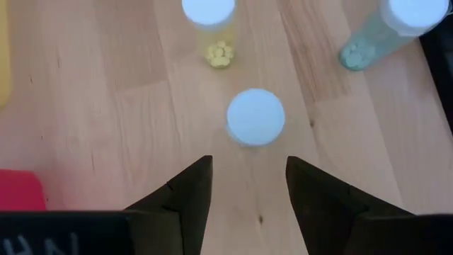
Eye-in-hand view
(1) Side offset from my fingertips to the white-capped bottle at (255, 117)? Report lengths in centimetres. Use a full sentence.
Solution: The left-right offset of the white-capped bottle at (255, 117) with respect to the end effector is 0.2cm to the right.
(2) Self-check: in my camera frame, up or down to aim at the white-capped bottle at (255, 117)? Use a full sentence.
Solution: To point right at the white-capped bottle at (255, 117), the image-frame shift for the gripper is up.
